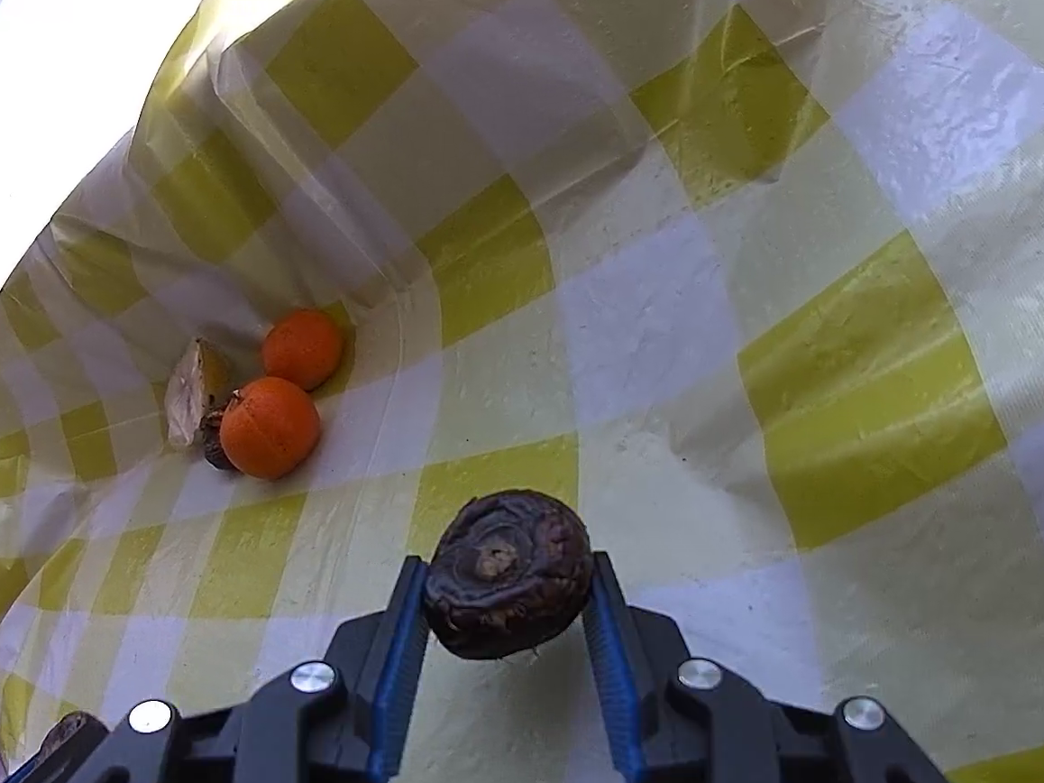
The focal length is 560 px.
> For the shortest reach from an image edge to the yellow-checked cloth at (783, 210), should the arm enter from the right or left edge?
right
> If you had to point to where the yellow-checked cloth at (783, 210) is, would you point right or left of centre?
right
